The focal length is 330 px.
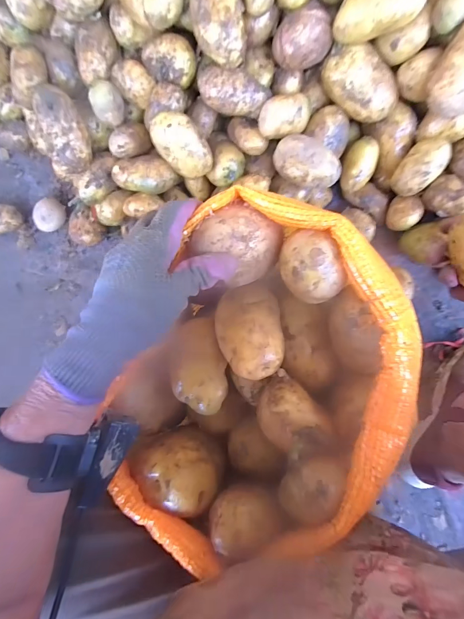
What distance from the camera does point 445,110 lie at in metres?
0.491

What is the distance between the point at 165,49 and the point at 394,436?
1.957 ft

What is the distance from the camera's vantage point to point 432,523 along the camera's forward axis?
1.861 ft

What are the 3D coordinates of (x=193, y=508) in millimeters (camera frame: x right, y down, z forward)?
(-34, 175, 290)

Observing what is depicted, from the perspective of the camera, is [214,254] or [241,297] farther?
[241,297]

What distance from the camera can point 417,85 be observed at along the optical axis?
48.3 centimetres

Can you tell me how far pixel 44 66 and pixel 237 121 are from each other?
1.082 feet

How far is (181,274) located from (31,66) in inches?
21.31

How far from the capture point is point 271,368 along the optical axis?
0.268 meters

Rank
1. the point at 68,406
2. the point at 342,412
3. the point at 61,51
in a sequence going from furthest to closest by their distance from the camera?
1. the point at 61,51
2. the point at 342,412
3. the point at 68,406

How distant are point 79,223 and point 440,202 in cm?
65.1

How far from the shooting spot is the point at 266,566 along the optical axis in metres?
0.240

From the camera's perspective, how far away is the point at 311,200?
1.970ft

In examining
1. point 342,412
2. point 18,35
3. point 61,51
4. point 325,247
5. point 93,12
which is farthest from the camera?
point 18,35

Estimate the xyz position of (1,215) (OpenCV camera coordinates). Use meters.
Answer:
(-0.506, -0.207, 0.725)

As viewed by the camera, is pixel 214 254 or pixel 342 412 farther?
pixel 342 412

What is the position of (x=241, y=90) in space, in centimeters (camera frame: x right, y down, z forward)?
(1.4, -32.7, 49.3)

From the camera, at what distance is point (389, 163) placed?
1.821 feet

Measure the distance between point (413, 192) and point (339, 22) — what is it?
26.3 centimetres

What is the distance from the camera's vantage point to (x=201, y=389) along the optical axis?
0.299m

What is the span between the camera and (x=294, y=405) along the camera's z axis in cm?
27.8

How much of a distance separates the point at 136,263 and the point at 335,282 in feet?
0.484
